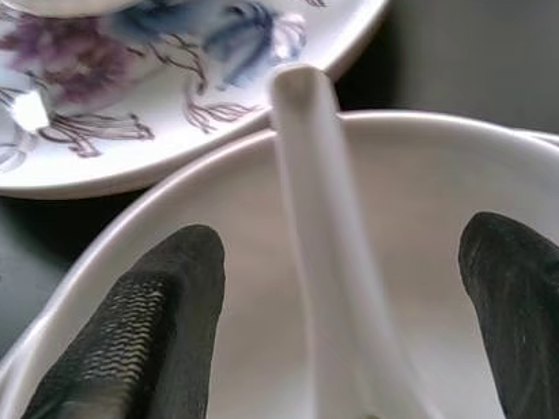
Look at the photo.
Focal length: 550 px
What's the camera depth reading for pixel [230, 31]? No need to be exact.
210 millimeters
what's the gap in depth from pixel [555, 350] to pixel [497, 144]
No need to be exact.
48 millimeters
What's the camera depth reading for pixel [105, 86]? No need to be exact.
209 millimeters
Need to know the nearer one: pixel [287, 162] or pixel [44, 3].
Pixel [287, 162]
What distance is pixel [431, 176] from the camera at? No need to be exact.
123 millimeters
